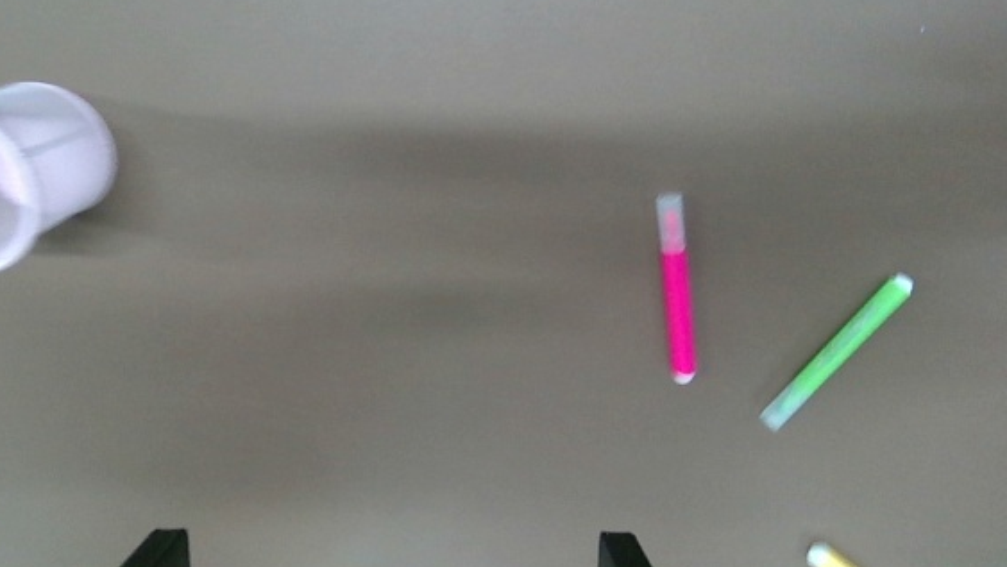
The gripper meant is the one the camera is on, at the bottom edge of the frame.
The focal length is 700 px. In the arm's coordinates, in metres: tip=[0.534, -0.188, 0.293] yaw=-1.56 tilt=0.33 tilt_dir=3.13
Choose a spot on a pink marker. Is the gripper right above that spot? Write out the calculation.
Pink marker: pixel (671, 210)
Going straight down, the gripper lands at: (424, 195)
Gap right in the picture ≈ 0.154 m
Gap up in the picture ≈ -0.011 m
Picture right, in the arm's axes = (cos(yaw), sin(yaw)) = (cos(-1.56), sin(-1.56)) = (0.011, -1.000)
Picture up, in the arm's axes = (-sin(yaw), cos(yaw)) = (1.000, 0.011)
Move = gap right · picture right + gap up · picture up = 0.154 · (0.011, -1.000) + (-0.011) · (1.000, 0.011) = (-0.009, -0.154) m
Target = tip + move = (0.534, -0.188) + (-0.009, -0.154) = (0.525, -0.342) m
Distance to move = √((-0.009)² + (-0.154)²) = 0.154 m
Lined up (within 0.02 m)? 0.154 ≥ 0.02, so no
